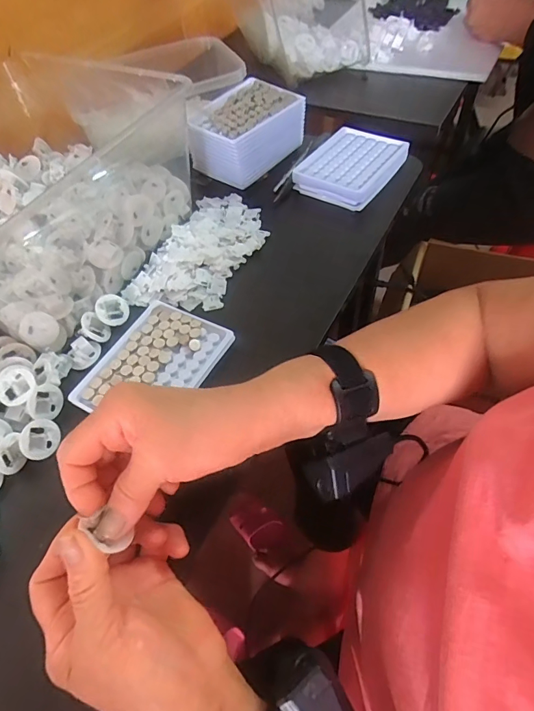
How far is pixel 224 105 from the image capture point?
0.53 m

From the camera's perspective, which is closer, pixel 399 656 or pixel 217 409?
pixel 217 409

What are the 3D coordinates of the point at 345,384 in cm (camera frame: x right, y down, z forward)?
(5.3, 2.0, 28.7)

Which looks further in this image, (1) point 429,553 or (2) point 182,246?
(2) point 182,246

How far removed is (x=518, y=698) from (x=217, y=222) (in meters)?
0.47

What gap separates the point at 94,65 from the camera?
449 millimetres

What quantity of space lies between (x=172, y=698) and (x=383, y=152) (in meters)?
0.58

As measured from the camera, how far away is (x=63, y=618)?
0.24 m

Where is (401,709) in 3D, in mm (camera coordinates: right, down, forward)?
(86, 228, 270)

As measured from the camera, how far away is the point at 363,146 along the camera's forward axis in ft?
1.82

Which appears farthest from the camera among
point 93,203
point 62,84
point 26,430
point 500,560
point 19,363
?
point 62,84

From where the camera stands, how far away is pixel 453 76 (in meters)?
0.69

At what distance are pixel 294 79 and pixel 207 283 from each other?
44.2cm

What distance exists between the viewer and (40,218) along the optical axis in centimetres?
44.1

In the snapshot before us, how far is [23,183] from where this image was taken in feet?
1.55

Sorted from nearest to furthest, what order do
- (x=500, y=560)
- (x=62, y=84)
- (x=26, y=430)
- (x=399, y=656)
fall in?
(x=500, y=560)
(x=399, y=656)
(x=26, y=430)
(x=62, y=84)

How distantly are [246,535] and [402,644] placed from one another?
0.72m

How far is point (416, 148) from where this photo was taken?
142.6 cm

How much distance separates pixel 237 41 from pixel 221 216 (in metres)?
0.51

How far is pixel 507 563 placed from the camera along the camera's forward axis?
0.745 ft

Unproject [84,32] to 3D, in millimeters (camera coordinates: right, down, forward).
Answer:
(-340, -604, 784)

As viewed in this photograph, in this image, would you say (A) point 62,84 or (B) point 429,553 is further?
(A) point 62,84
